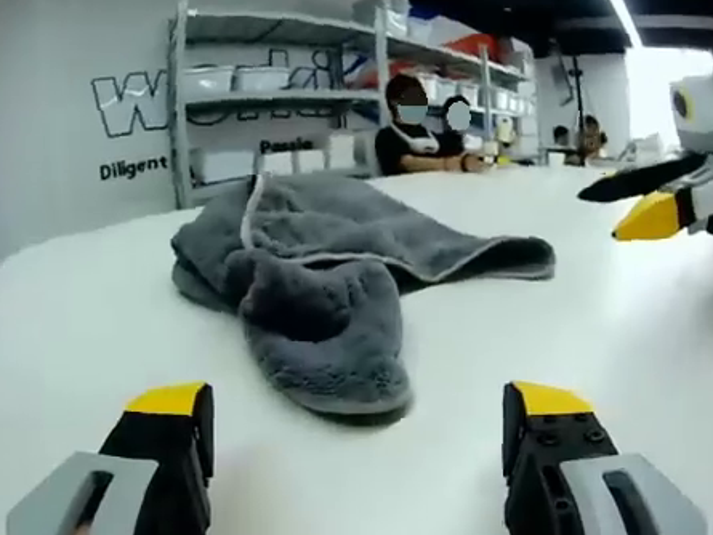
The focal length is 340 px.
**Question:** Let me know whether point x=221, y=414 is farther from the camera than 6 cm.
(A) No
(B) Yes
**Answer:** B

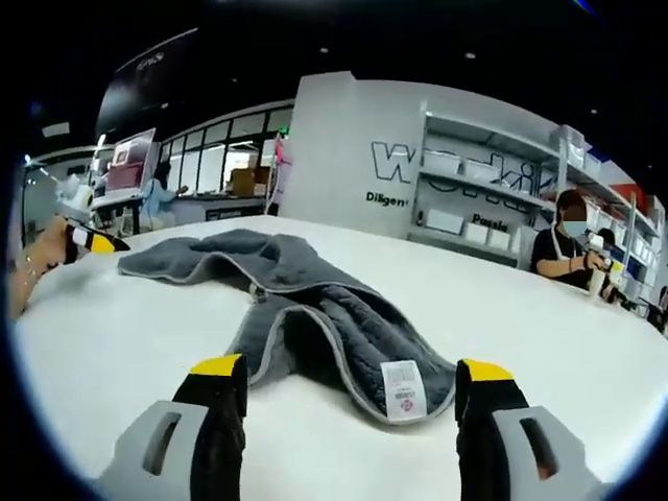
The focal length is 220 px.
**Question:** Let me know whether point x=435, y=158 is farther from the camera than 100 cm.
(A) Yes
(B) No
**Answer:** A

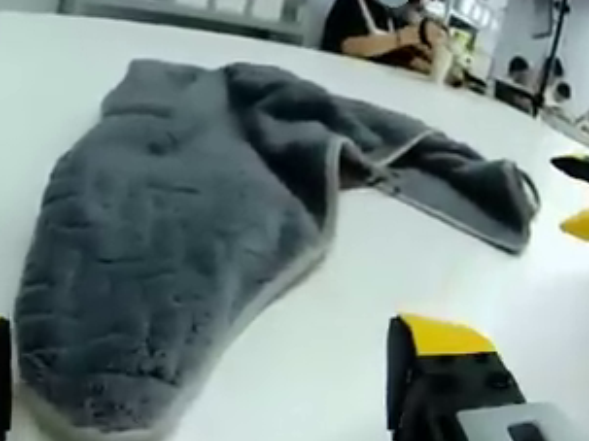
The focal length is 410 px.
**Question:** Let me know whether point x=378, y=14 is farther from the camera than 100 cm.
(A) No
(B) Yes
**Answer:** B

